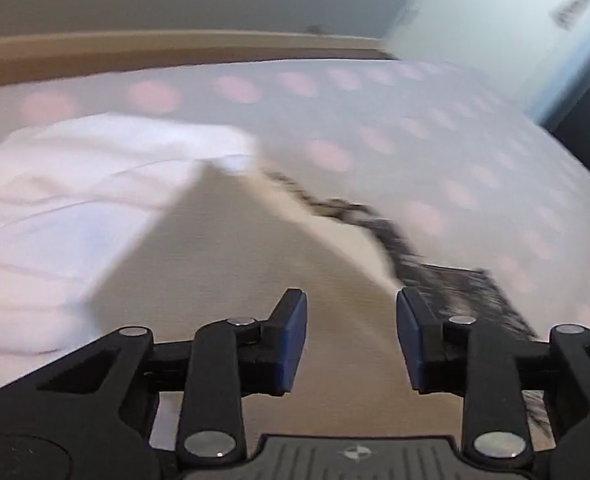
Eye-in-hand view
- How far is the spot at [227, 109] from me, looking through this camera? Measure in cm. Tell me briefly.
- The spot at [227, 109] sits about 67.0 centimeters away.
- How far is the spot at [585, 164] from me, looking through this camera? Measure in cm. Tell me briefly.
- The spot at [585, 164] sits about 208.9 centimeters away.
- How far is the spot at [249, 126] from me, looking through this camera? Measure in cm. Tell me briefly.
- The spot at [249, 126] sits about 66.7 centimeters away.
